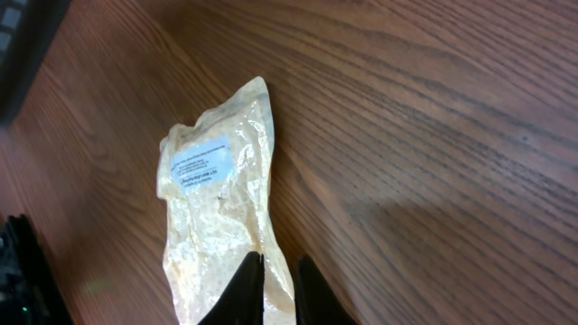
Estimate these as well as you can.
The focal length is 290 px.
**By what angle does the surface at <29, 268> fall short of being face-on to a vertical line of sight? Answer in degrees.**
74

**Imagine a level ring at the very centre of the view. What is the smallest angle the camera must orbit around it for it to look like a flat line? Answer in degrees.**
63

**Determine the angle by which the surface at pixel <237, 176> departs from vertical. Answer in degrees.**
71

